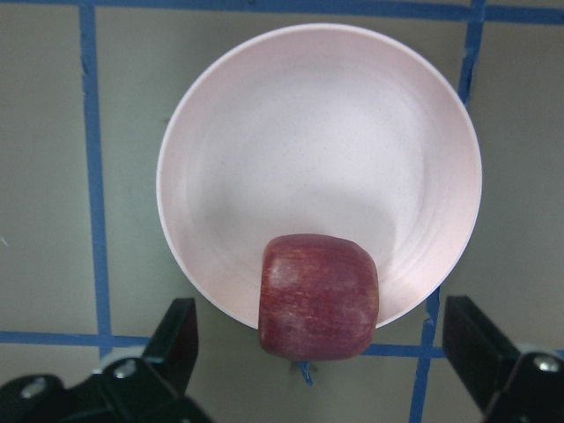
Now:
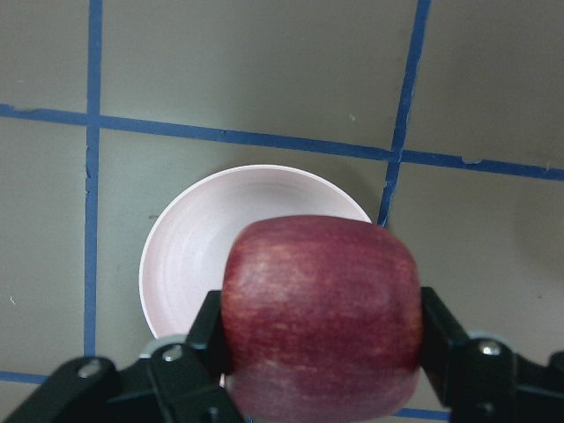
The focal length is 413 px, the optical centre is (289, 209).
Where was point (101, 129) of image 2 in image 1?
[98, 9]
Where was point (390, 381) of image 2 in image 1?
moved
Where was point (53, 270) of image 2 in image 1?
[51, 199]
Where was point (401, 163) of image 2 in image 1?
[484, 23]
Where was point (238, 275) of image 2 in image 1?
moved
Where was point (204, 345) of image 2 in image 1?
on the gripper
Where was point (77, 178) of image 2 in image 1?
[72, 75]
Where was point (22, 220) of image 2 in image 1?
[9, 136]
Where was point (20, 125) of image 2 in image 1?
out of view
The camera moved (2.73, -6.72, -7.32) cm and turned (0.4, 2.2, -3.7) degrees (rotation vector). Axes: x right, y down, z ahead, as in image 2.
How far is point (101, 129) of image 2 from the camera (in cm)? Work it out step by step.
Same point in image 1: (98, 9)
Lens distortion: small
Corrected for the turn = (98, 9) rotated by (-0.4, -2.2, 3.7) degrees = (93, -4)
Disparity in y = -4 − 129 = -133 px
Pixels from centre = -4 − 209 = -213 px
Depth = (focal length × move down − pixels from centre × move ahead) ÷ disparity = (413 × (-6.72) − (-213) × (-7.32)) ÷ (-133) = (-2775.36 − 1559.16) ÷ (-133) = -4334.52 ÷ (-133) = 32.6 cm
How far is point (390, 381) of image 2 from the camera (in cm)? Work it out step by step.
Same point in image 1: it moved, so can't triangulate
Depth by eye ≈ 12.9 cm
